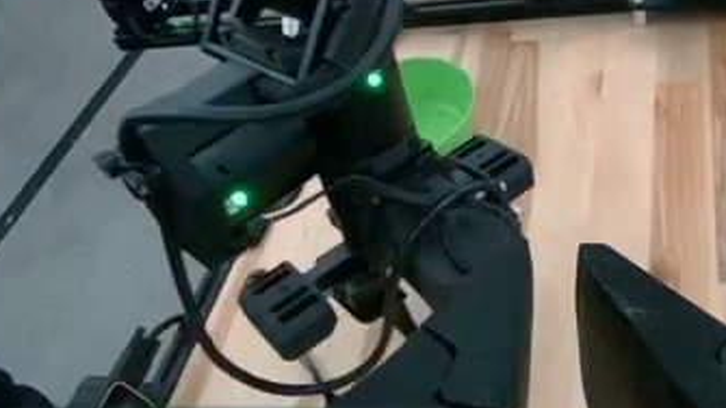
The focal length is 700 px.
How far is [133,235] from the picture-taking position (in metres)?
1.983

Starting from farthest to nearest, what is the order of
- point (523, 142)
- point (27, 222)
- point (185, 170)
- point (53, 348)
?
point (27, 222) → point (53, 348) → point (523, 142) → point (185, 170)

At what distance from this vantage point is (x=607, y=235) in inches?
18.63

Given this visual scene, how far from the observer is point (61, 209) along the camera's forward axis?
2159 millimetres

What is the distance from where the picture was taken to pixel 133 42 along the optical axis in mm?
849

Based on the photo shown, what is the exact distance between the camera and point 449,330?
0.073 meters

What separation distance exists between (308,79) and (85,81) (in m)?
2.497

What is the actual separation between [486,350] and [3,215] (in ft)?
7.848

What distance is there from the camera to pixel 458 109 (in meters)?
0.580

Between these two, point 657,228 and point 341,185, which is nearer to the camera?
point 341,185

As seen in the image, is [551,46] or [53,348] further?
[53,348]

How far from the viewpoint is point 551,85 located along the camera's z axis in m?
0.585

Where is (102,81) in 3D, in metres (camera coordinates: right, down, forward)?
(-0.868, -0.424, 2.555)

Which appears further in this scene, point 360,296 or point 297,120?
point 360,296

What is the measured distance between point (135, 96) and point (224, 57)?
2207mm

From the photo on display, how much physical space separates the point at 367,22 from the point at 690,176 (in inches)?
11.76

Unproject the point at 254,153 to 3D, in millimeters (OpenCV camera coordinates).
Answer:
(-44, -22, 305)

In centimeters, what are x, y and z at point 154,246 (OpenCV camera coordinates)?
(-51.6, 10.3, 191.9)

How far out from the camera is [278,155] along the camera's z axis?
312mm

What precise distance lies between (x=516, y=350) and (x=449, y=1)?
2.164 feet

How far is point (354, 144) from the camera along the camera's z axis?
0.338 meters

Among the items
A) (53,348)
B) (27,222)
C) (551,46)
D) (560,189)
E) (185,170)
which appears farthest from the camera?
(27,222)

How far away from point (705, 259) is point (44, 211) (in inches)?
81.40
